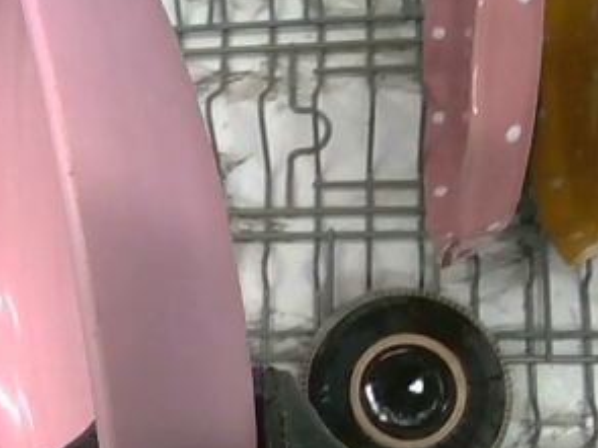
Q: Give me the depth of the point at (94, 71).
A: 0.087 meters
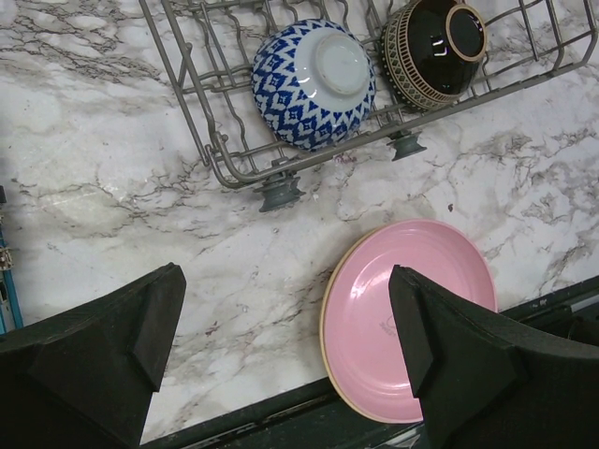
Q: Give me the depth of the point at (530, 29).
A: 0.452 meters
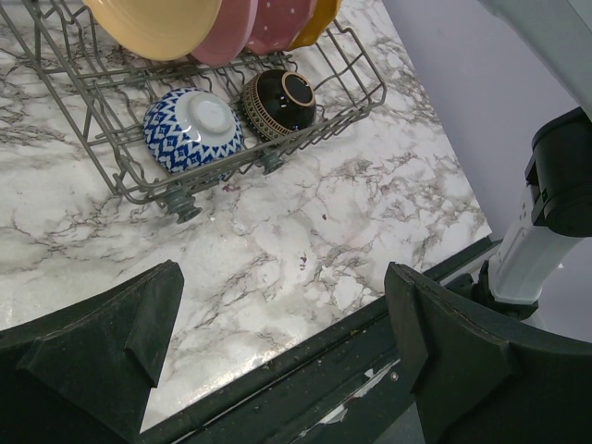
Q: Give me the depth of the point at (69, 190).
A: 0.352 meters
